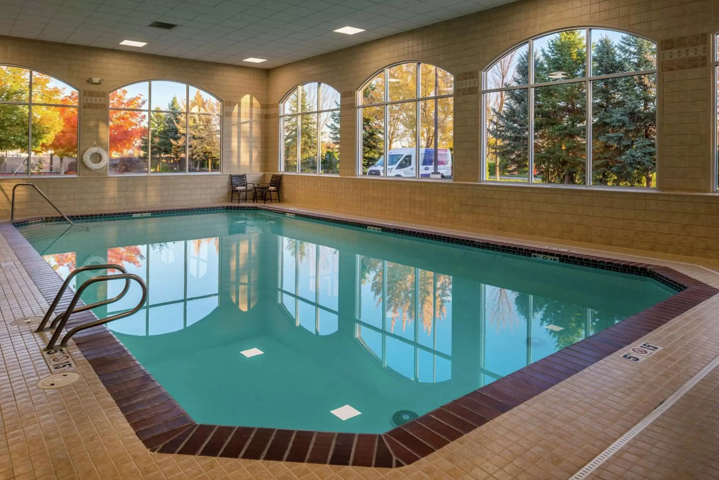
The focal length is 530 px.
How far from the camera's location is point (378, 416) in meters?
2.78

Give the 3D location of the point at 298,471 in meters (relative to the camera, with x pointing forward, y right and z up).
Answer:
(1.99, -0.23, -0.87)

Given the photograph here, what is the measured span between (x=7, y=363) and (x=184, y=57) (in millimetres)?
10230

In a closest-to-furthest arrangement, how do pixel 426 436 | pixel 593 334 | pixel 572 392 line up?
pixel 426 436 → pixel 572 392 → pixel 593 334

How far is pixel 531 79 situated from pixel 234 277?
5.16 metres

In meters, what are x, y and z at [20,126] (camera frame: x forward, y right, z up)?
(10.23, -6.56, 2.18)

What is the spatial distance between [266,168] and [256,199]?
1.05 meters

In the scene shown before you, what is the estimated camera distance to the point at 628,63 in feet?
22.1

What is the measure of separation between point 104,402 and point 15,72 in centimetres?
1003

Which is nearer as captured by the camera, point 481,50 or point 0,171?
point 481,50

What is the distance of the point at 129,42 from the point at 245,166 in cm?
399

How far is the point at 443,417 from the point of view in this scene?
2447mm

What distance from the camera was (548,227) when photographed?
7.59 m

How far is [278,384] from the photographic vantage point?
3.17 metres

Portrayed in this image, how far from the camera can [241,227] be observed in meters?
9.48

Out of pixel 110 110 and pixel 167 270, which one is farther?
pixel 110 110

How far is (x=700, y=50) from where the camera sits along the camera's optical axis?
237 inches

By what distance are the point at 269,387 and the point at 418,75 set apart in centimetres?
760

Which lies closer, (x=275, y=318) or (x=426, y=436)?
(x=426, y=436)

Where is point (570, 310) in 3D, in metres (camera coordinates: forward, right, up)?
(4.67, 1.86, -0.62)

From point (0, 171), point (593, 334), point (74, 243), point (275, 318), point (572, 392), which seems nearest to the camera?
point (572, 392)

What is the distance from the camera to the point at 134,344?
3.86 m

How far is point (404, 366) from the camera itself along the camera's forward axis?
11.5 feet
